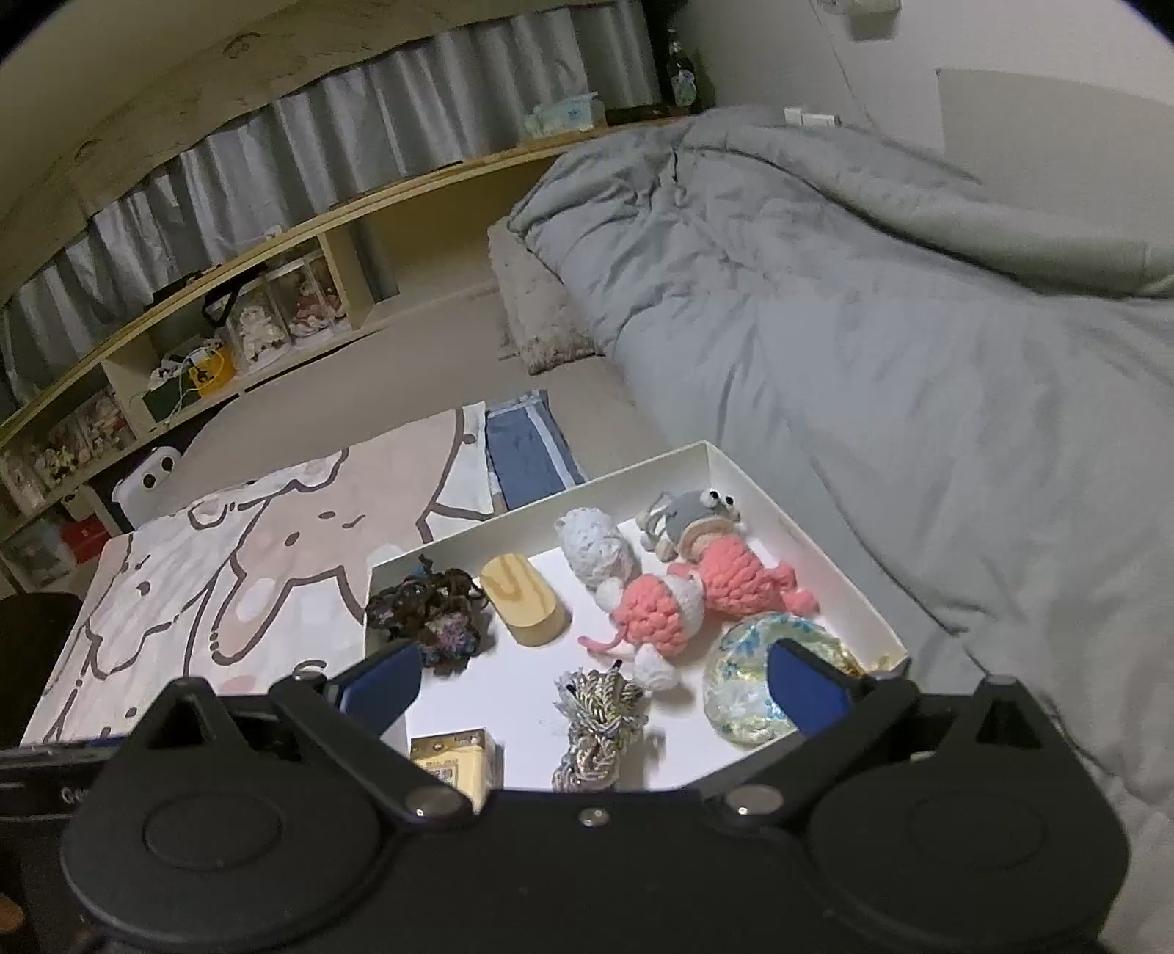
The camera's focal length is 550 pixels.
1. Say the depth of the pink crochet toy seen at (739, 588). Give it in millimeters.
347 millimeters
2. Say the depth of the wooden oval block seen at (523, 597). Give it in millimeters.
406 millimeters
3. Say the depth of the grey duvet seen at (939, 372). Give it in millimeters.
307 millimeters
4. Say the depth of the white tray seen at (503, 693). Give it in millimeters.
368 millimeters
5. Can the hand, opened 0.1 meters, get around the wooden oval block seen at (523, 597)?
yep
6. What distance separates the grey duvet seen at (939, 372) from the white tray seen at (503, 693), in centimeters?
37.4 centimeters
